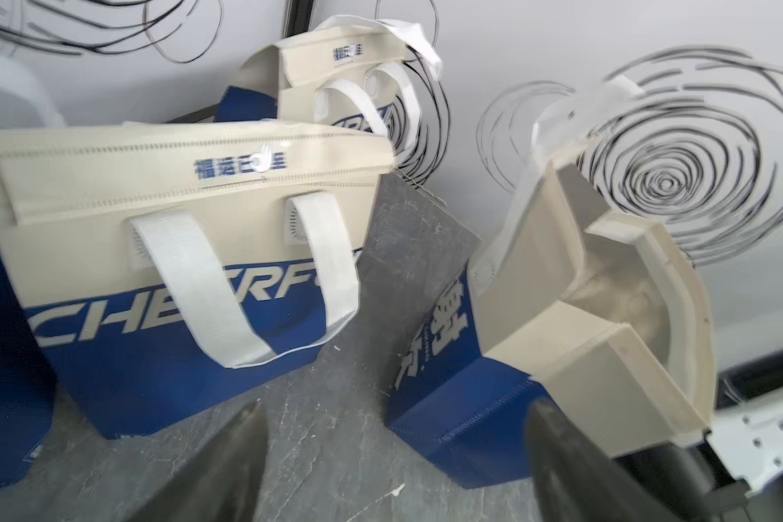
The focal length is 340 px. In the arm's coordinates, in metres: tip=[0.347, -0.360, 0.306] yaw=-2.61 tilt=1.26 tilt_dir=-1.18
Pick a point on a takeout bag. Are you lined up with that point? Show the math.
Takeout bag: at (179, 240)
Where the gripper would land if lowered vertically: (265, 520)
Error right in the image ≈ -0.092 m
Error up in the image ≈ 0.083 m
Image right, in the arm's axes = (cos(yaw), sin(yaw)) = (cos(-2.61), sin(-2.61)) = (-0.862, -0.507)
Image up, in the arm's axes = (-sin(yaw), cos(yaw)) = (0.507, -0.862)
Move = error right · image right + error up · image up = -0.092 · (-0.862, -0.507) + 0.083 · (0.507, -0.862) = (0.121, -0.025) m
Goal = tip + move = (0.347, -0.360) + (0.121, -0.025) = (0.468, -0.385) m
Distance to move = √(0.121² + (-0.025)²) = 0.124 m
Lined up (within 0.02 m)? 0.124 ≥ 0.02, so no
